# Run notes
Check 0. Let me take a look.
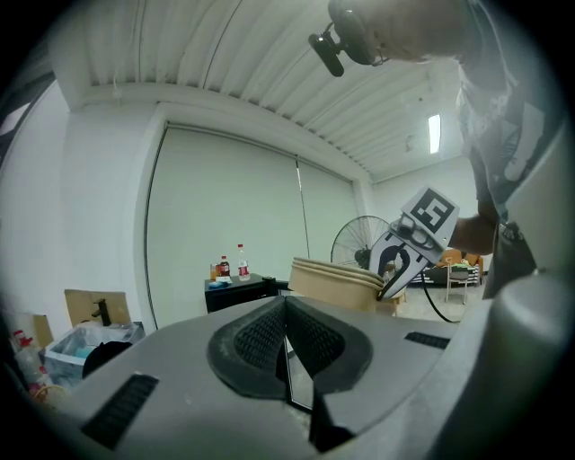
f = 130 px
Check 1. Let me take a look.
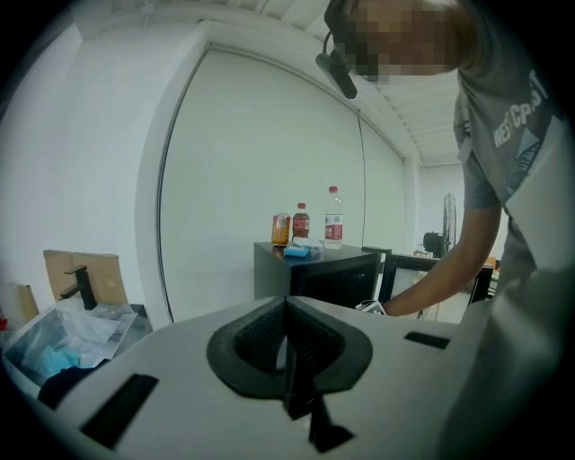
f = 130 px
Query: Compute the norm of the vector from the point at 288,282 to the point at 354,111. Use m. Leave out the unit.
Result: 2.0
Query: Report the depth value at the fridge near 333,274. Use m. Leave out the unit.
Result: 0.3
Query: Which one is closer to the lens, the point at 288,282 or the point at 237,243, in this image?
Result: point at 288,282
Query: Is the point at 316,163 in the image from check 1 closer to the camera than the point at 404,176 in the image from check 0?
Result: Yes
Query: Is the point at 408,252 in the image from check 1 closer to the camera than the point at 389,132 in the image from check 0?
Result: No
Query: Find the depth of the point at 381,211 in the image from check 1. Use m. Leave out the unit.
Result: 1.6
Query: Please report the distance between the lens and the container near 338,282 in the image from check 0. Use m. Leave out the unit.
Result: 0.2
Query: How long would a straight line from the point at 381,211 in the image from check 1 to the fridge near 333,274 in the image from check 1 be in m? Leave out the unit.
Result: 1.7
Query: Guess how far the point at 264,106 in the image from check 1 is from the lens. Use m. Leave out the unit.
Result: 0.8
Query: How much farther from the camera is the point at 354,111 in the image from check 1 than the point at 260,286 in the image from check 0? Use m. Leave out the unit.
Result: 0.5
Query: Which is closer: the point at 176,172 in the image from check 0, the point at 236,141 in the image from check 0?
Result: point at 176,172 in the image from check 0
